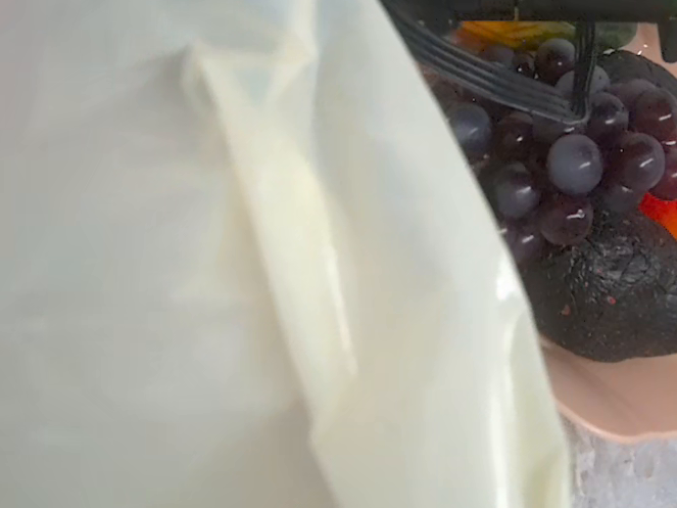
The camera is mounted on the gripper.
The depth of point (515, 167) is 8.7 inches.
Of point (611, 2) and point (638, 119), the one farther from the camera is point (638, 119).
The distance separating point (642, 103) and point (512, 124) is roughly 1.9 inches.
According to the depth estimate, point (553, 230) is 8.7 inches from the camera.
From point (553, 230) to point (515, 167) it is 0.9 inches.
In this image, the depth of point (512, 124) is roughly 8.9 inches.
